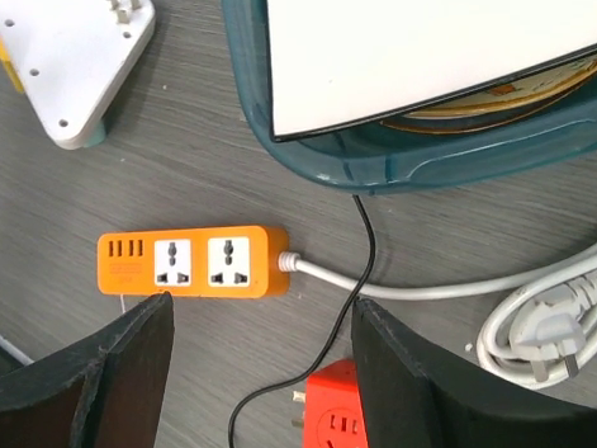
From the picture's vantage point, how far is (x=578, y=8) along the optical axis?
0.214 meters

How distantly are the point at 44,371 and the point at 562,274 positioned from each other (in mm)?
248

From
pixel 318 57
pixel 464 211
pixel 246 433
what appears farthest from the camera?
pixel 246 433

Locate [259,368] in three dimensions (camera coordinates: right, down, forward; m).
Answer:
(-0.029, 0.106, 0.358)

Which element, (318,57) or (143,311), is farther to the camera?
(318,57)

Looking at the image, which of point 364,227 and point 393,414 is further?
point 364,227

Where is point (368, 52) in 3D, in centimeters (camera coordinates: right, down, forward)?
(3.5, -8.6, 25.5)

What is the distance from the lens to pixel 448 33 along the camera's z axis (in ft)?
0.783

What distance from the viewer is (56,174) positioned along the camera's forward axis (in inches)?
18.28

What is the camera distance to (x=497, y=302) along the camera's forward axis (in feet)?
0.964

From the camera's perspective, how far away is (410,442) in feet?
0.281

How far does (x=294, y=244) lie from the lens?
1.157 feet

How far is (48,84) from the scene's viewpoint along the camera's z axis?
364 millimetres

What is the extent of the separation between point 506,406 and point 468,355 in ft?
0.812

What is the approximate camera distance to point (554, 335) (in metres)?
0.250

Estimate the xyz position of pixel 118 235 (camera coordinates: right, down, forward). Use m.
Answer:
(-0.142, 0.009, 0.384)

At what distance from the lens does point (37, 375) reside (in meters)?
0.081

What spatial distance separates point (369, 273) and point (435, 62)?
13.2 centimetres

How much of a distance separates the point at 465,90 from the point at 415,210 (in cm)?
10.2

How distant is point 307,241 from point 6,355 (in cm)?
34.8

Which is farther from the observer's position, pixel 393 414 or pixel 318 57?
pixel 318 57

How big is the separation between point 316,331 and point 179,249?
4.52 inches

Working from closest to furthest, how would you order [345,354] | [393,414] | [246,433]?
[393,414], [345,354], [246,433]
